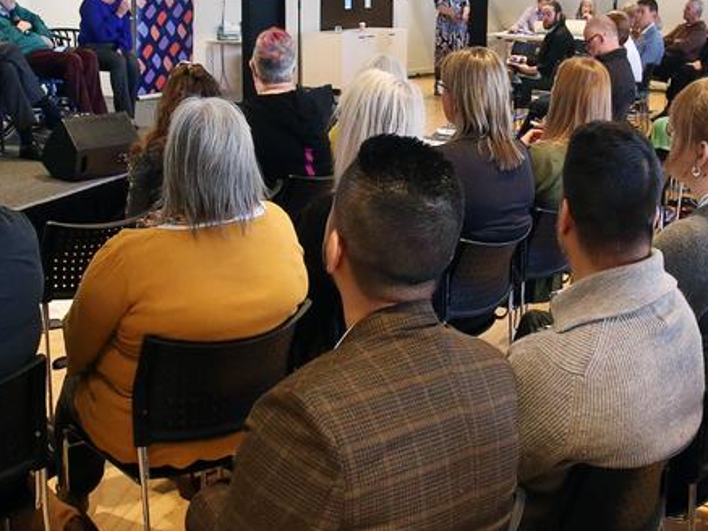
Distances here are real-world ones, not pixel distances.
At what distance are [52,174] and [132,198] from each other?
3.19m

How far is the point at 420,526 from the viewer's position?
1.45 metres

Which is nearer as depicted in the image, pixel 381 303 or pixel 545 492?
pixel 381 303

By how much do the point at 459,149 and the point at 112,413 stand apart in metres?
1.56

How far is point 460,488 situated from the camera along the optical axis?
1484 mm

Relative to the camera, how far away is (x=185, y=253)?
2.37m

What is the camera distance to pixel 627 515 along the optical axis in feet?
6.49

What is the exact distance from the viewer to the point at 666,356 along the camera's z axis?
6.29 feet

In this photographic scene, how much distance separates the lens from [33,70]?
24.3 feet

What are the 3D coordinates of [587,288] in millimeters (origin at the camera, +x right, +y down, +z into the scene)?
(422, 40, 1934)

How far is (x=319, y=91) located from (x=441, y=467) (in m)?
3.61

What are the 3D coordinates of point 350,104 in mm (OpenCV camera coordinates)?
(-10, -563, 3682)

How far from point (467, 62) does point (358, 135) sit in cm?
45

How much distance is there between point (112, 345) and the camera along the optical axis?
245 centimetres

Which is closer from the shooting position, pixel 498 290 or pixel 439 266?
pixel 439 266

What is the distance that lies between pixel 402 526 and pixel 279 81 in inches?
127

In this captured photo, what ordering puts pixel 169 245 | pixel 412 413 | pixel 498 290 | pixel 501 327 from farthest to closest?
pixel 501 327
pixel 498 290
pixel 169 245
pixel 412 413

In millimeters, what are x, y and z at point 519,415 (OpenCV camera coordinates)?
(280, 249, 1831)

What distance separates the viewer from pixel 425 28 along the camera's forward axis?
1579 centimetres

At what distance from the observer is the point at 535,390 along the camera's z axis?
1842 millimetres

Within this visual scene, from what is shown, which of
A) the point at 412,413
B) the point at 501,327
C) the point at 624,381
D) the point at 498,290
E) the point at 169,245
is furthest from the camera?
the point at 501,327

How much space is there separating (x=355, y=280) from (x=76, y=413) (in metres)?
1.27

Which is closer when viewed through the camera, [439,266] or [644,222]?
[439,266]
